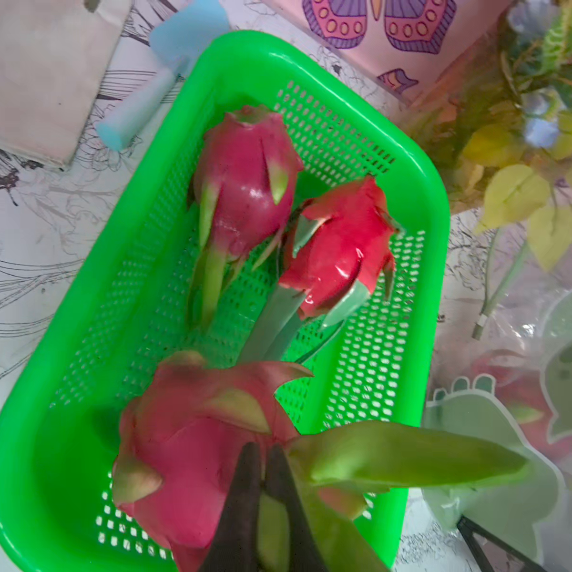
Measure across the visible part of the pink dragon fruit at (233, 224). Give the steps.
Real size ≈ 17.5 cm
Edge pixels: (206, 326), (266, 107)
Size in the image = √((266 - 206)² + (326 - 107)²) = 227 px
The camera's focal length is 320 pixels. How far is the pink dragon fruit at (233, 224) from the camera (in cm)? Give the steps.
Depth = focal length × real size / size in the image = 320 × 17.5 / 227 = 24.7 cm
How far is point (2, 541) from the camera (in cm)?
15.1
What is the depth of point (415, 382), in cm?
26.7
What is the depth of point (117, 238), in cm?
19.4
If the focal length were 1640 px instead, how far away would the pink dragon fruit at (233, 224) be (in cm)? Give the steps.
Depth = focal length × real size / size in the image = 1640 × 17.5 / 227 = 126.4 cm
